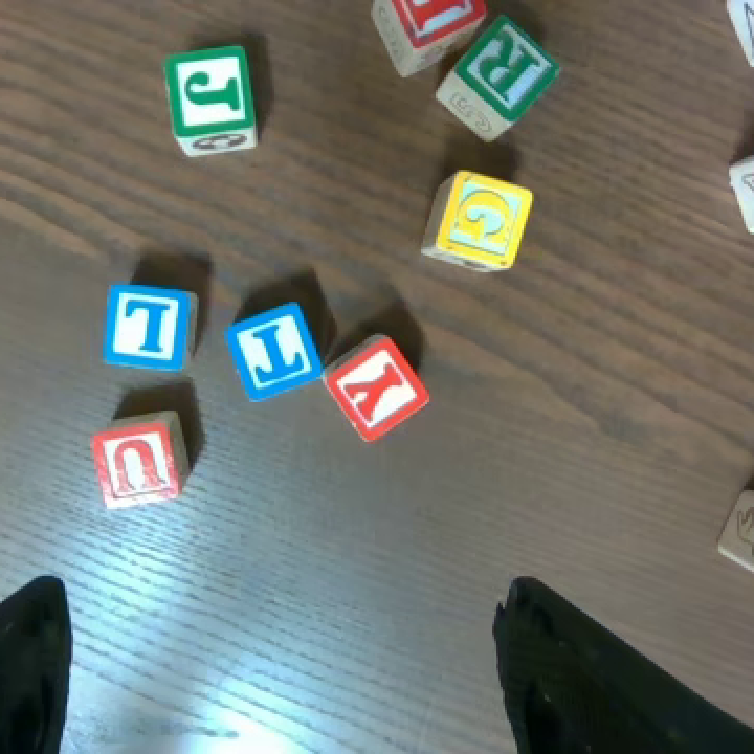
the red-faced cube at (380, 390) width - 2.9 cm
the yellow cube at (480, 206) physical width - 3.4 cm
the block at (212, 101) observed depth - 24.8 cm
